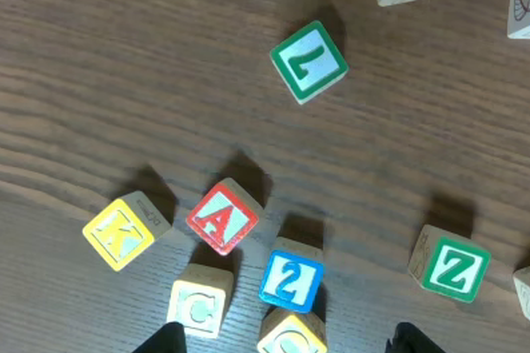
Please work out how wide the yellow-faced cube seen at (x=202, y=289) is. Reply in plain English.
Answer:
A grasp on the yellow-faced cube seen at (x=202, y=289) requires a jaw opening of about 3.1 cm.
